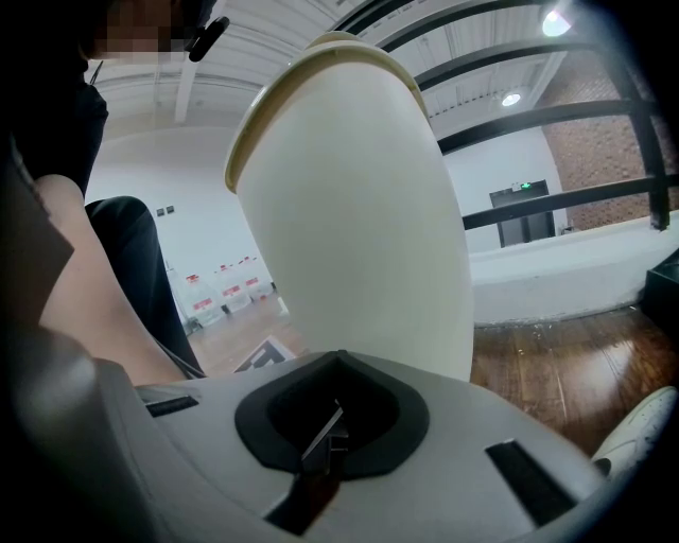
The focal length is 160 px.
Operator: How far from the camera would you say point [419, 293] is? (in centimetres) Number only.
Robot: 9.6
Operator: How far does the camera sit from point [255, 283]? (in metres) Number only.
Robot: 2.132
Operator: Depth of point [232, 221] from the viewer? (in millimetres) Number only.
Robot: 2033
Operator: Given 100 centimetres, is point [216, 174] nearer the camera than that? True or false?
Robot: false
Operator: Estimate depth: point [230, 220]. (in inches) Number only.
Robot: 79.2
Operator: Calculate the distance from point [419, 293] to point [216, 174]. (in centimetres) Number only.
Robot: 302.1
